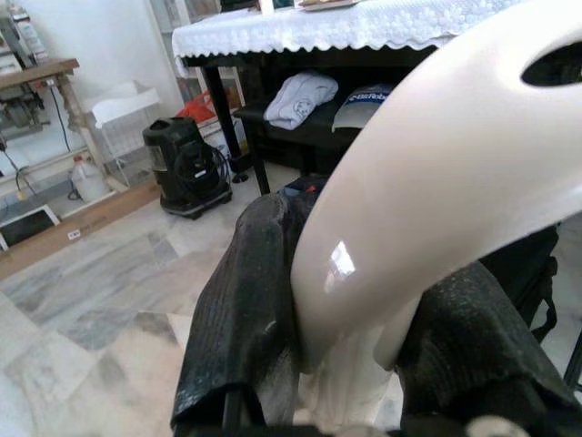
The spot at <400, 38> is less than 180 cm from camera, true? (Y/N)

Y

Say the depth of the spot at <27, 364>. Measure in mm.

~1099 mm

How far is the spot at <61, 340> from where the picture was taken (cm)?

~115.5 cm

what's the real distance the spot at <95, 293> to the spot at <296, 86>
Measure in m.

~1.010 m

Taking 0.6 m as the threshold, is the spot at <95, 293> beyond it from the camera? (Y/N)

Y

